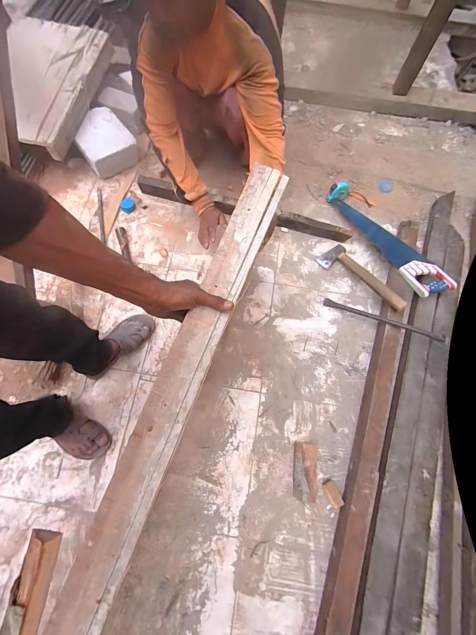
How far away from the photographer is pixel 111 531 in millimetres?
372

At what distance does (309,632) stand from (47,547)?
748 millimetres

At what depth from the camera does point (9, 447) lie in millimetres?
597

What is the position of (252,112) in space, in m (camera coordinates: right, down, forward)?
(0.041, -0.569, 0.757)

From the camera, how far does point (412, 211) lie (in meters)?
1.09

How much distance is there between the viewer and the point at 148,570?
28.02 inches

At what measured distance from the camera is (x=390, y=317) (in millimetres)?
917

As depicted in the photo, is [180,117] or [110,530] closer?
[110,530]

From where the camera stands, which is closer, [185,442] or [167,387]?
[167,387]

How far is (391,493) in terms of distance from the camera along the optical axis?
0.74 metres

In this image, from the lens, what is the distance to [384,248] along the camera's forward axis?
1.00 m

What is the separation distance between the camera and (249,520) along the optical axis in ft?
2.48

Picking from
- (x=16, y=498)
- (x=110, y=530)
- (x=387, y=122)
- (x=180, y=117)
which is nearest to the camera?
(x=110, y=530)

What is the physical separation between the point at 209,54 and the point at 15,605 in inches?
44.90

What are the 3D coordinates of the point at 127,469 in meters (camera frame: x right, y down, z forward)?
(-0.158, 0.217, 0.388)

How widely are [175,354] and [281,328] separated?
56.5 centimetres

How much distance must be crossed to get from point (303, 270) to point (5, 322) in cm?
87.1

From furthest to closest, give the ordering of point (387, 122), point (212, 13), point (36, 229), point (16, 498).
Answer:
point (387, 122) → point (16, 498) → point (212, 13) → point (36, 229)

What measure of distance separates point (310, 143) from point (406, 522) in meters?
1.40

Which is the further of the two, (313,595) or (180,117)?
(180,117)

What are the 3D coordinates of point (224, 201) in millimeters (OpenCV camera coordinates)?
(-53, -443, 1037)

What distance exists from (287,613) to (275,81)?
1383 millimetres

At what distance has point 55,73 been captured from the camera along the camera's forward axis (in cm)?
104.7
